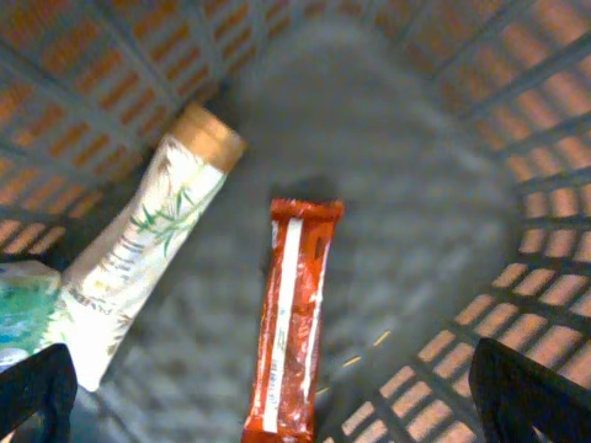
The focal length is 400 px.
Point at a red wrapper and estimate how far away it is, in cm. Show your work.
Pixel: (278, 422)
Opposite edges: (263, 318), (319, 325)
Apparent span = √((319 − 263)² + (325 − 318)²) = 56 px
Actual span ≈ 3.9 cm
Depth = focal length × actual span / apparent span = 400 × 3.9 / 56 = 27.9 cm
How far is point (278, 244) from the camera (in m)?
0.28
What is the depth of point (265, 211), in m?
0.30
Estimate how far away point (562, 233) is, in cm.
25.1
